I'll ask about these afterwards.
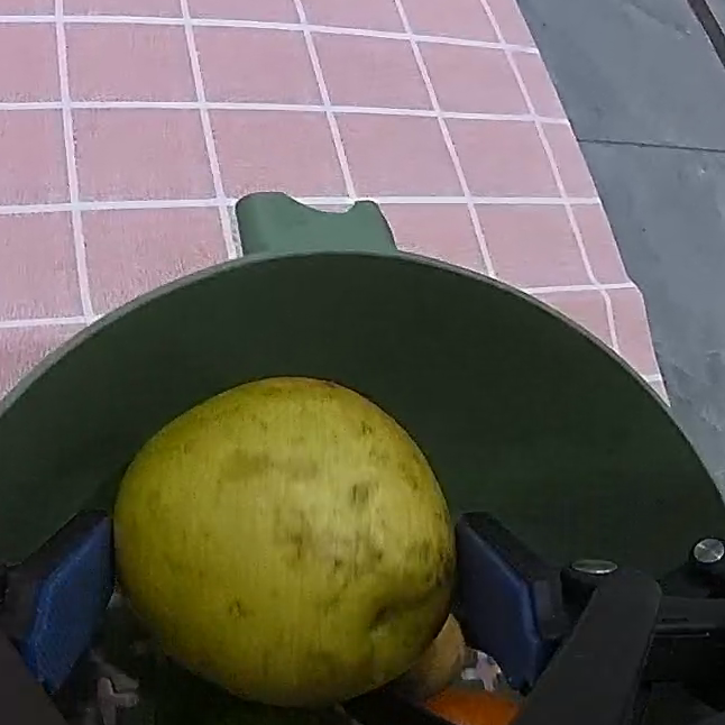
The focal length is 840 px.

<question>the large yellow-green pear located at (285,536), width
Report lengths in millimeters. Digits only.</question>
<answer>55</answer>
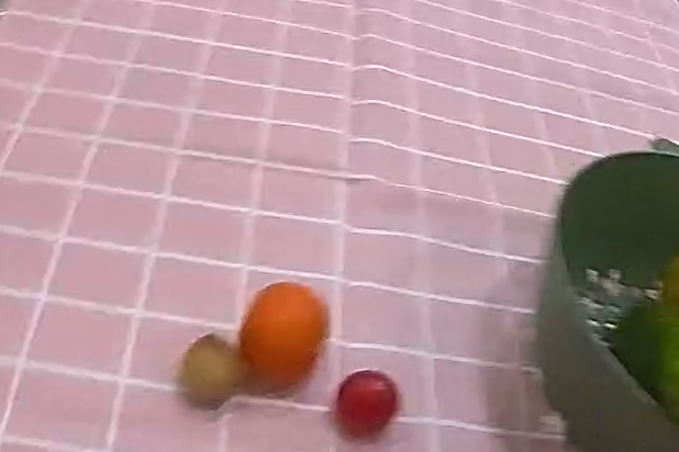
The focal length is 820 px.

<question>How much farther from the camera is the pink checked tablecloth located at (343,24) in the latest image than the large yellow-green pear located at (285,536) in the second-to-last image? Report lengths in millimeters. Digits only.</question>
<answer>449</answer>
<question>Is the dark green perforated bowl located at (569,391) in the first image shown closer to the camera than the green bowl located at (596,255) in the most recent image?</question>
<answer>yes</answer>
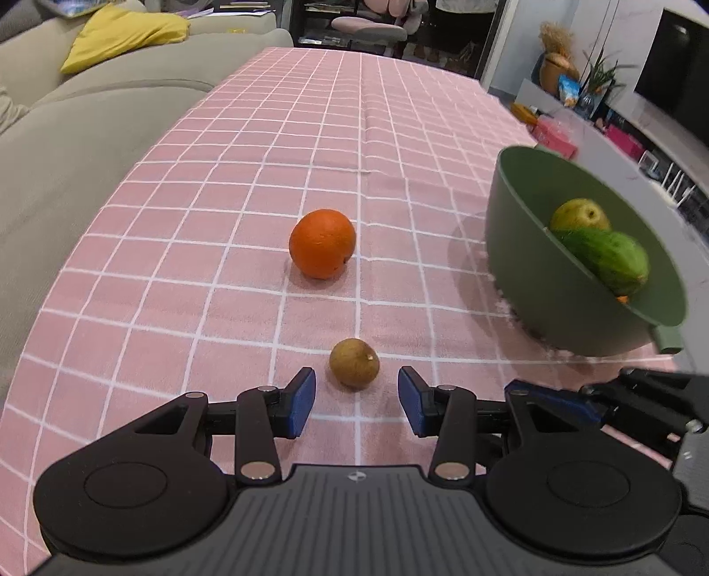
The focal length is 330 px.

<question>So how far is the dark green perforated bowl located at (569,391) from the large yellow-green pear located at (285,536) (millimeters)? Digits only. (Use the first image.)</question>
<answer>97</answer>
